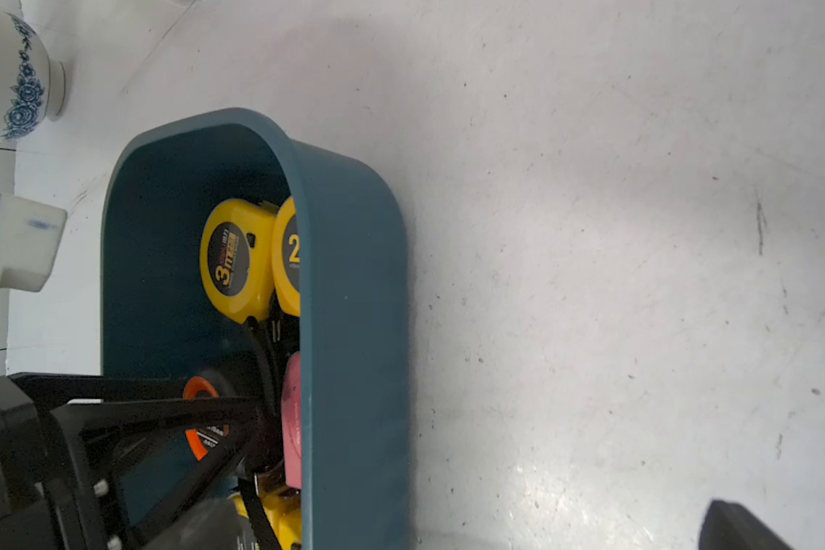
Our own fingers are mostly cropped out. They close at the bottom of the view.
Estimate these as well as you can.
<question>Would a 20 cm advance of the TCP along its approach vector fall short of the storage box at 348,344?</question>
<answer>no</answer>
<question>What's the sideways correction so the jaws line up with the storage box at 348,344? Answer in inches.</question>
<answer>1.8 in left, roughly.</answer>
